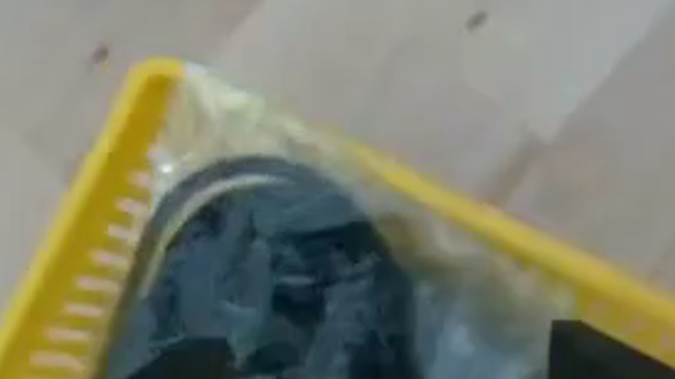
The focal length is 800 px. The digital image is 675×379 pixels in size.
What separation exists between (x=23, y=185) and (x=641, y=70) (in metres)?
0.186

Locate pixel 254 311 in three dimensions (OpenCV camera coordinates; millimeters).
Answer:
(-18, 27, 172)

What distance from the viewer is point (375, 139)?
22.2 cm

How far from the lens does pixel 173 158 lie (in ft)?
0.621

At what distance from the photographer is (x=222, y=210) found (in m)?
0.179

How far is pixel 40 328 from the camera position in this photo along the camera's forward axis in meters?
0.186

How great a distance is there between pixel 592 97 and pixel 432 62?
0.142 feet

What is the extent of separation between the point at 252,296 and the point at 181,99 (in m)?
0.051

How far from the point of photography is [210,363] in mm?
91

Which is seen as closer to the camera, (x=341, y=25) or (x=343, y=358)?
(x=343, y=358)

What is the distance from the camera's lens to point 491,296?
16.5 cm

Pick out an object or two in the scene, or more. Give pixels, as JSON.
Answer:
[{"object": "clear wrapper", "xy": [319, 375]}]

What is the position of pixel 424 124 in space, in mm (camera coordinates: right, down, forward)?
(23, -18, 218)

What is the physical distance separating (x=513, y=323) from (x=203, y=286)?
0.222 feet

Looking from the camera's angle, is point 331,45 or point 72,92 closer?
point 331,45

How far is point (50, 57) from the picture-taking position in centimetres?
25.8

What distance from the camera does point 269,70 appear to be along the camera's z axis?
0.234 metres

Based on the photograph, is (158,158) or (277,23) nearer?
(158,158)
